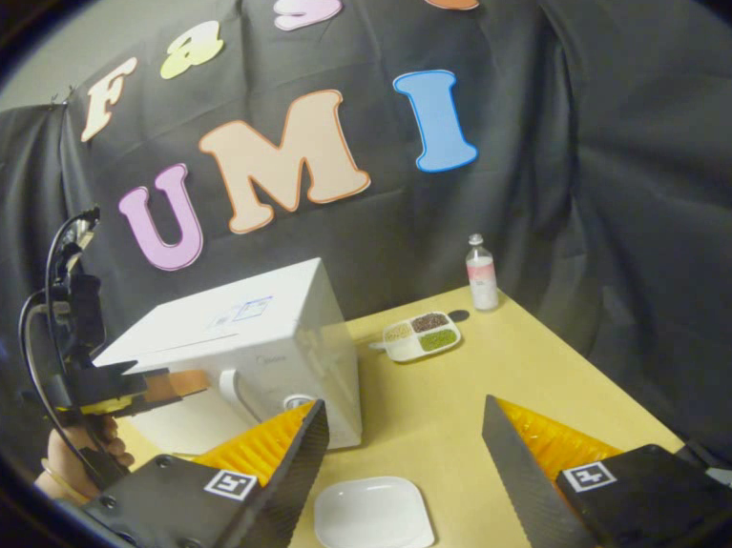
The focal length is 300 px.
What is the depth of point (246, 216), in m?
0.647
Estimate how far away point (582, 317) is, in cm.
81.5
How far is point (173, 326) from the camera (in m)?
0.379
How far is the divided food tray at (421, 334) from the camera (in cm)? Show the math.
Real size ≈ 16.1 cm
Opposite edges: (384, 349), (456, 326)
Size in the image = √((456 − 384)² + (349 − 326)²) = 76 px
Depth = focal length × real size / size in the image = 300 × 16.1 / 76 = 63.6 cm
